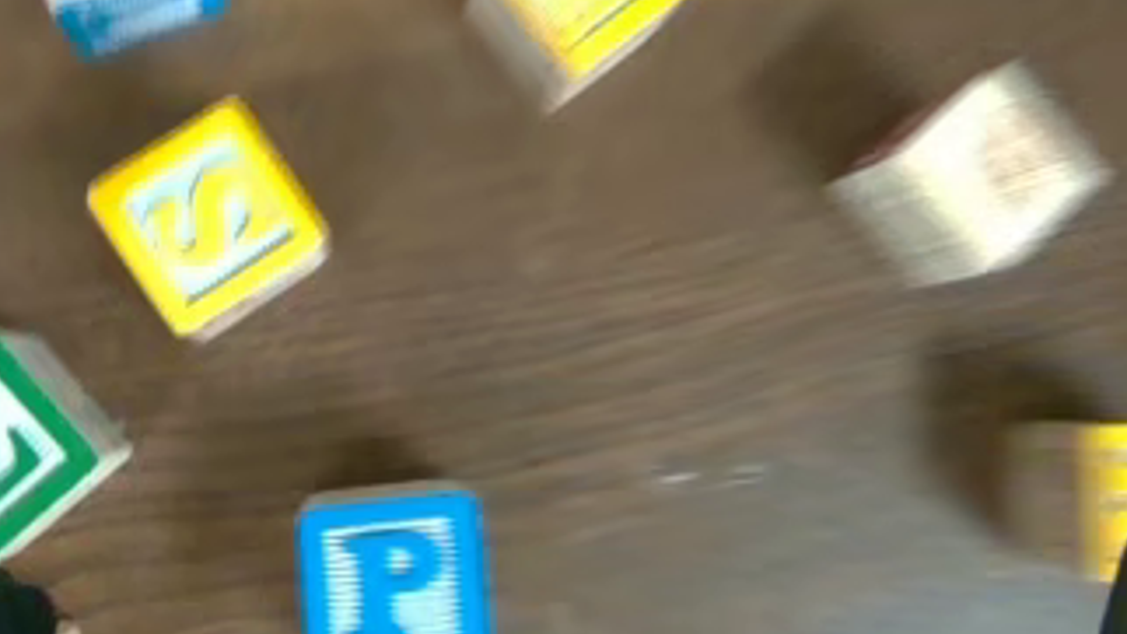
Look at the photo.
Is the yellow block at column 201, row 208 small enough across to fit a 2 inches opening? -> Yes.
At what distance from the camera does the yellow block at column 201, row 208 appear (inches)? Tell me briefly. -> Approximately 8 inches.
What's the camera's distance to the blue block at column 393, row 586 (inches)? Tell me briefly. -> About 8 inches.
